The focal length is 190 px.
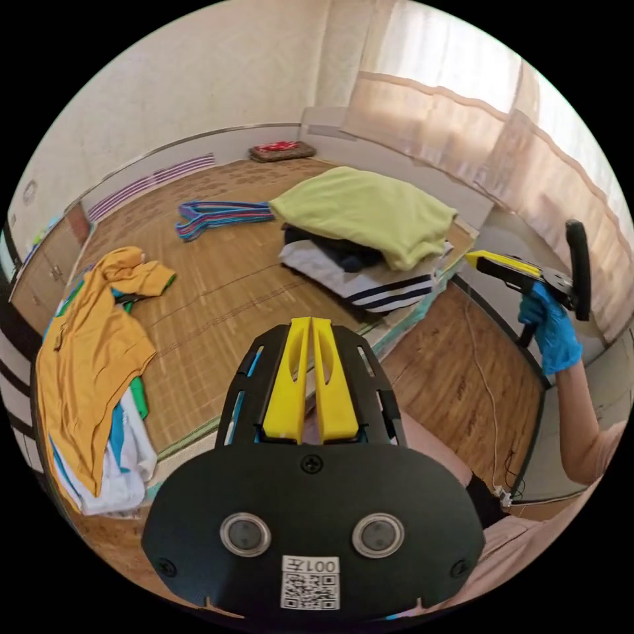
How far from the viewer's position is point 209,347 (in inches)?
12.57

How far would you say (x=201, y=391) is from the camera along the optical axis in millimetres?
271

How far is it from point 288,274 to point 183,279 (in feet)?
0.96

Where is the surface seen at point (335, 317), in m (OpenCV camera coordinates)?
(0.032, -0.007, 0.387)

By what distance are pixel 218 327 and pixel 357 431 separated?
360mm

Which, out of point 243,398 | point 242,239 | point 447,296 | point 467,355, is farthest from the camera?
point 447,296

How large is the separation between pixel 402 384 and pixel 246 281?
0.85m

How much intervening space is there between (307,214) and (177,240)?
539 millimetres

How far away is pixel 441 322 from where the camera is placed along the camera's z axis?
1.11 m

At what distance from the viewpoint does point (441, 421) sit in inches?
30.25

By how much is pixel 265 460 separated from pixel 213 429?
0.28m

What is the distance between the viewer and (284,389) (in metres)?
0.08

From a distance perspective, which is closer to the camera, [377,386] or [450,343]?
[377,386]

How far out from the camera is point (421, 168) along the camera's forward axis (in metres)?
0.91

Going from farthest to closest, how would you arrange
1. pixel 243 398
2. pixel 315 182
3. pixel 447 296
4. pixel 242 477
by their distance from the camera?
1. pixel 447 296
2. pixel 315 182
3. pixel 243 398
4. pixel 242 477

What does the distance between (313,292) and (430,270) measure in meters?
0.25

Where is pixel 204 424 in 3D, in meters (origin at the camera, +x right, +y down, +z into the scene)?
(-0.191, 0.169, 0.242)

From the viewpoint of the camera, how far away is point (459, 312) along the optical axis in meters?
1.19

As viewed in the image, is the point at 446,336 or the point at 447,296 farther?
the point at 447,296

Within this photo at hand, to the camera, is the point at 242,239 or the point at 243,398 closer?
the point at 243,398

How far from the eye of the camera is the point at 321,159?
136.5cm

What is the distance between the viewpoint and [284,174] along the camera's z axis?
1018 millimetres

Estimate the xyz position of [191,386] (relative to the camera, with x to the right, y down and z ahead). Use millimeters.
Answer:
(-231, 116, 274)
